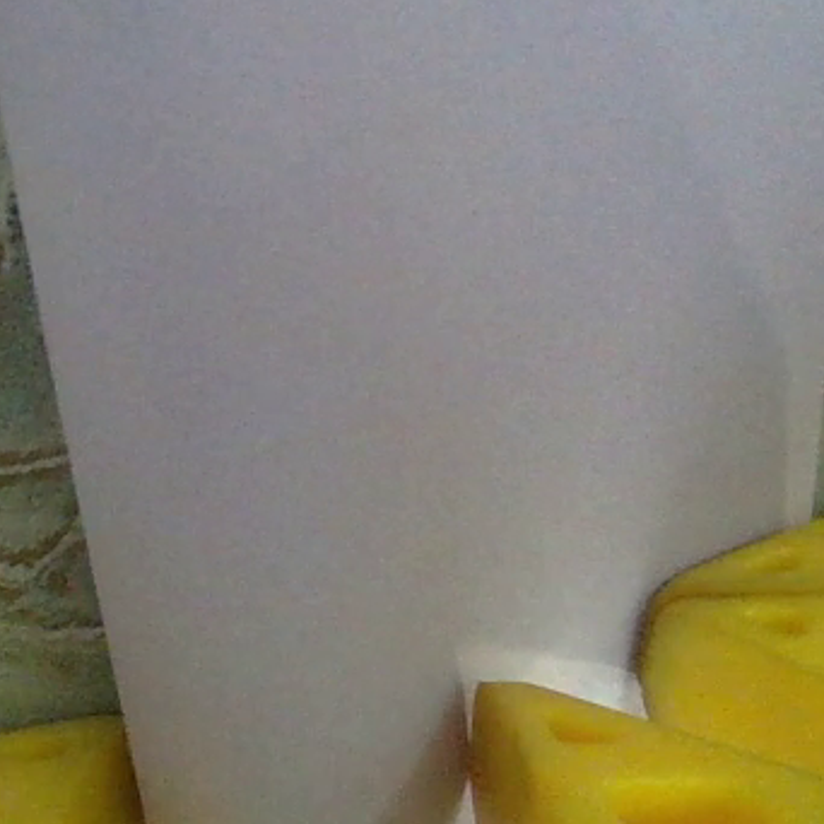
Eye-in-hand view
**To line the tool tip up with the sheet located at x=413, y=283, do you move up or down in the image?**
up

**Project the fingertip-to-sheet located at x=413, y=283 vector onto the approach axis: how long is it? Roughly is fine.**
about 6 mm

**left/right distance from the fingertips to the sheet located at x=413, y=283
Roughly is fine.**
right by 10 mm

